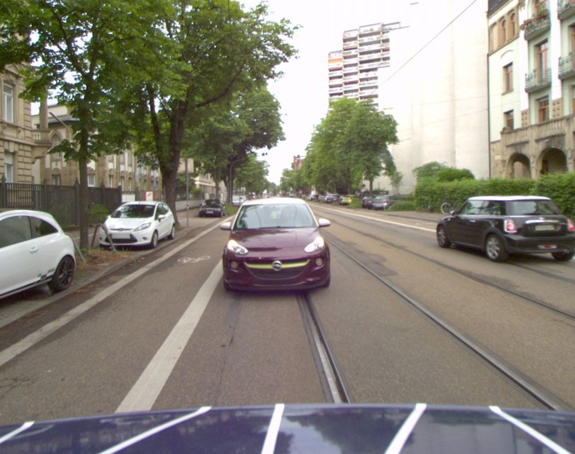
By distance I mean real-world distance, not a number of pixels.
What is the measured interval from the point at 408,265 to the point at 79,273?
23.2ft

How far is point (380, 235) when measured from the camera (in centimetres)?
1573

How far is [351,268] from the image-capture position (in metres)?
9.04

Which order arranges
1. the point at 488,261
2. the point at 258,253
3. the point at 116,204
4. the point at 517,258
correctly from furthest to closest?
the point at 116,204 → the point at 488,261 → the point at 517,258 → the point at 258,253

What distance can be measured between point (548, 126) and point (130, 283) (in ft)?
77.7

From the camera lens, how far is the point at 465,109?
38729 millimetres

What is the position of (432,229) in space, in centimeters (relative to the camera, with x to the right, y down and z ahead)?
(619, 6, 1802)

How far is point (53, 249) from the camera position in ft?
23.1

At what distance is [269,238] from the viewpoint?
6.68 m

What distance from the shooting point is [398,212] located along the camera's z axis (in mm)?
31522

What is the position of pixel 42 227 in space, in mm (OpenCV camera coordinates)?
(-4132, -14, 6995)

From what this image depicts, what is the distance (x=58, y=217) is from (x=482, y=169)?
35255 mm

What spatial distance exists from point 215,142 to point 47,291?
31.4 meters

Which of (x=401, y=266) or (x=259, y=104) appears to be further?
(x=259, y=104)

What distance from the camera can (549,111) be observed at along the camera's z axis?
84.9 feet

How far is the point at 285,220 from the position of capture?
8410mm

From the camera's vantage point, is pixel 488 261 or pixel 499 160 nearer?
pixel 488 261

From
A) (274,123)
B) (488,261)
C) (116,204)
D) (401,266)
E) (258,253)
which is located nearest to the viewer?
(258,253)

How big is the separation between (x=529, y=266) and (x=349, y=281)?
10.9 feet

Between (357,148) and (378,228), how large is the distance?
1172 inches

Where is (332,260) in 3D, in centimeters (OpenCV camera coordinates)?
(109, 77, 1014)

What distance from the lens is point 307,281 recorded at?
6.46 m

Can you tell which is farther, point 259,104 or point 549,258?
point 259,104
